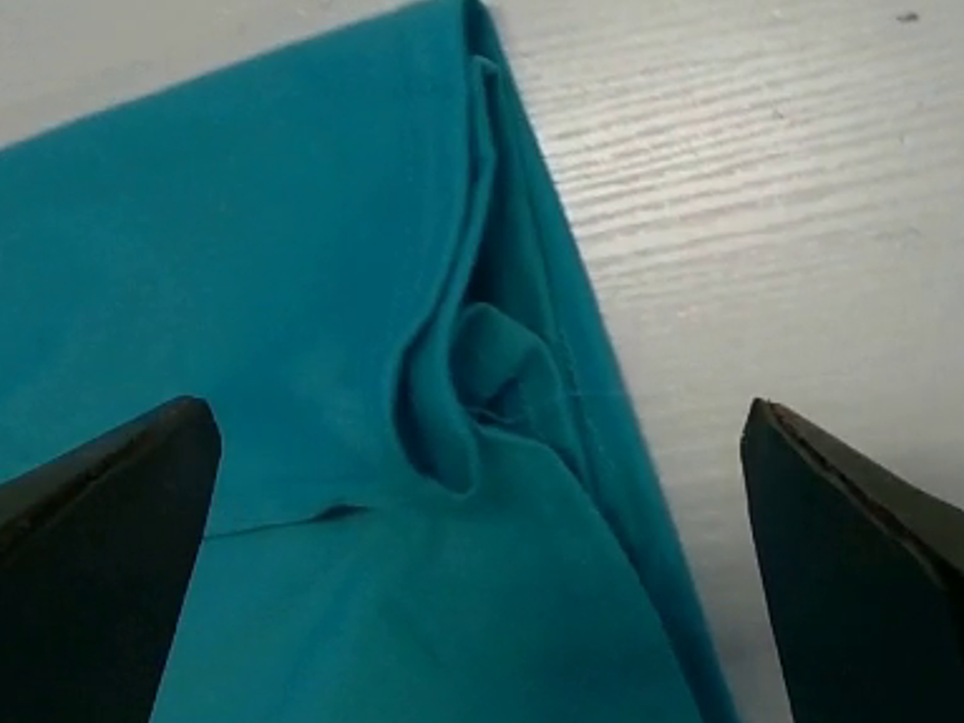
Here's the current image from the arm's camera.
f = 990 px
Must the jaws be moved left so they line up with the cloth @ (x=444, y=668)? True or false?
True.
